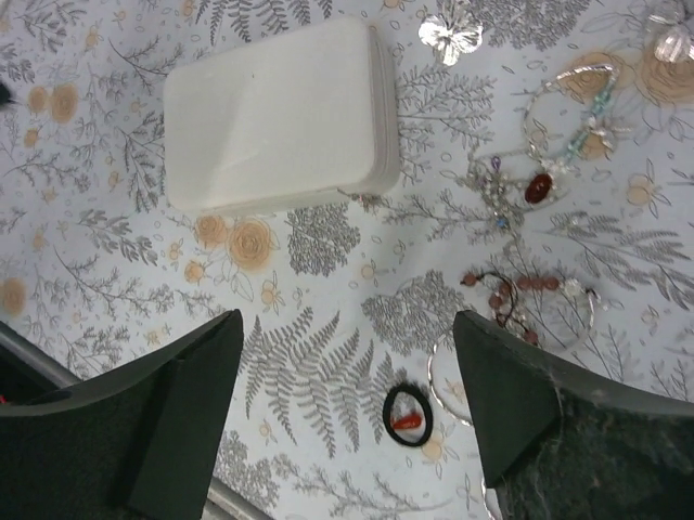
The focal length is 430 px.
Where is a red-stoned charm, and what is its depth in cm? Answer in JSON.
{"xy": [534, 191], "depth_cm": 24.8}
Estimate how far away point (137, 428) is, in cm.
7.7
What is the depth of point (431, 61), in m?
0.279
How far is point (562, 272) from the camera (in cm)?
24.7
